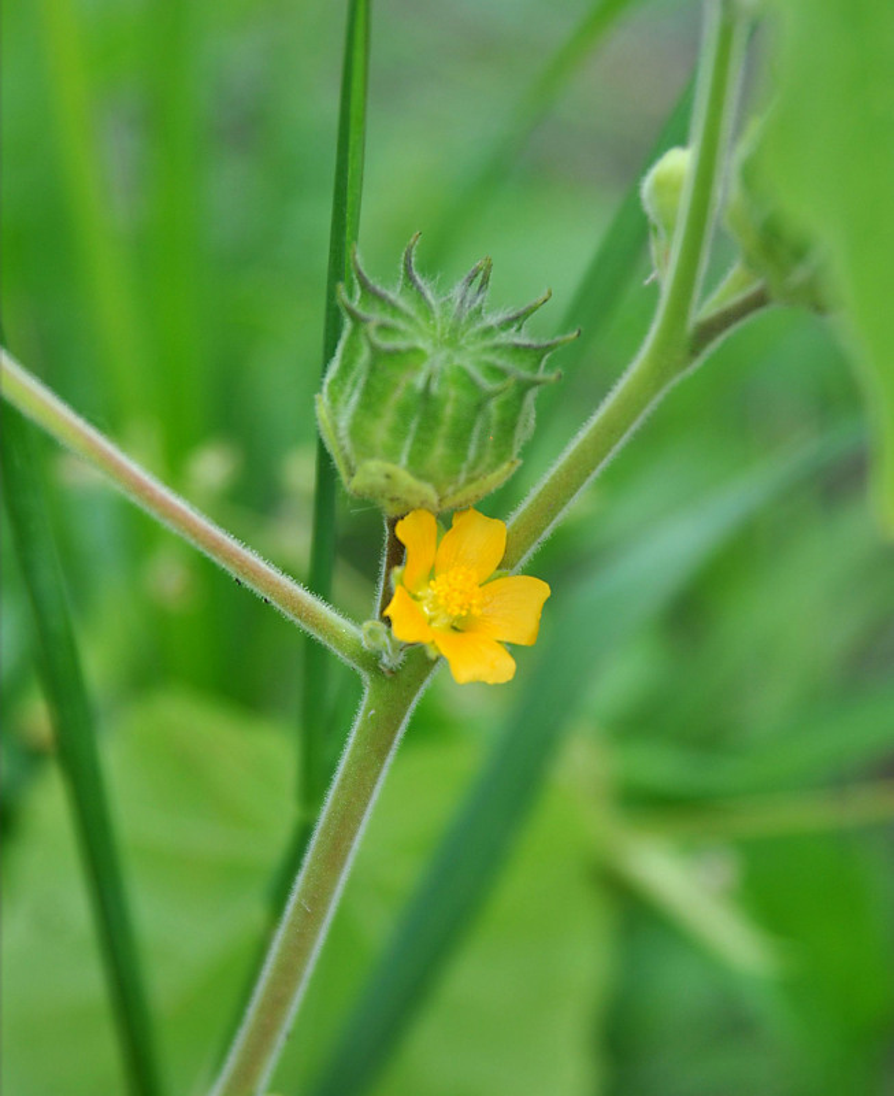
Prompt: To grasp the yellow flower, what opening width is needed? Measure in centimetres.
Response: roughly 1.5 cm

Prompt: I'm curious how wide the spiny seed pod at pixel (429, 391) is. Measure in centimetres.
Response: It measures about 2.1 cm.

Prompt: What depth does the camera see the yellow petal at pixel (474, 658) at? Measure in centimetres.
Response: Roughly 13.1 cm from the viewpoint.

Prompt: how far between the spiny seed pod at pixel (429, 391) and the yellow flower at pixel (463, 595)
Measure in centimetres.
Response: About 1.7 cm.

